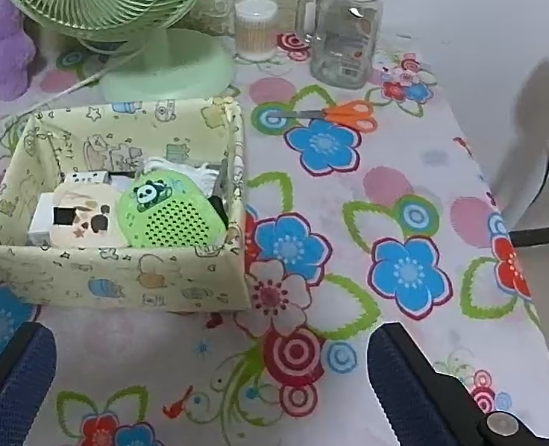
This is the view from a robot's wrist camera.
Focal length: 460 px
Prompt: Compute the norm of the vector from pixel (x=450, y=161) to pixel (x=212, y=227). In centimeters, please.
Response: 28.4 centimetres

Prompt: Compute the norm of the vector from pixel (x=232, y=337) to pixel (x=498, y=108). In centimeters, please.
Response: 71.5 centimetres

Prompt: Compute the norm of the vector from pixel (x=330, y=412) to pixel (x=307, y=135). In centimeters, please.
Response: 29.5 centimetres

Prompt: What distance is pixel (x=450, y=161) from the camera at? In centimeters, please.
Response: 48.7 centimetres

